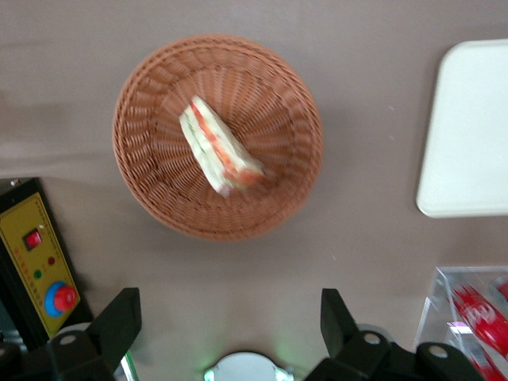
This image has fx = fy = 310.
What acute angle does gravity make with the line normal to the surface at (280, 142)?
3 deg
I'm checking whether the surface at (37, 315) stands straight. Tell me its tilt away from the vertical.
14 deg
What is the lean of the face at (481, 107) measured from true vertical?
90 deg
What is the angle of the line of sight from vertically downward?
23 deg
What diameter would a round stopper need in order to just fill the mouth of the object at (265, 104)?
27.5 cm
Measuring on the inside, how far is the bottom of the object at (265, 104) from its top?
4.4 cm
